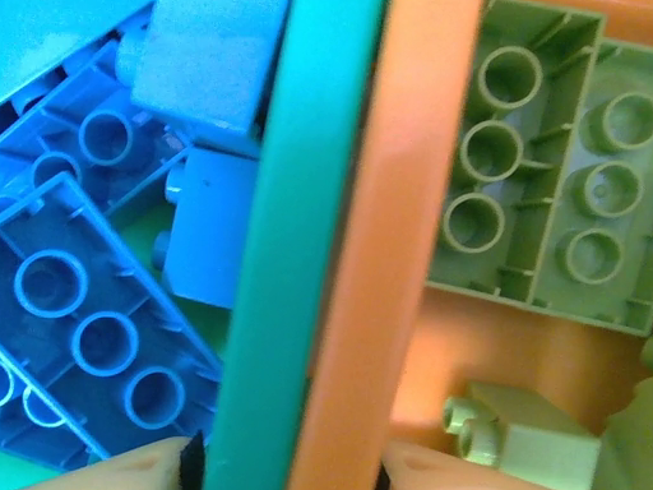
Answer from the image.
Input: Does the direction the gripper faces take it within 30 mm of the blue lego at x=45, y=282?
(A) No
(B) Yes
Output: (A)
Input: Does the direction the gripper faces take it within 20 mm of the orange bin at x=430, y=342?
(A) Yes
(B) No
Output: (B)
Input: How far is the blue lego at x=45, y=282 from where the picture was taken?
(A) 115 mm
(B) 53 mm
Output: (A)
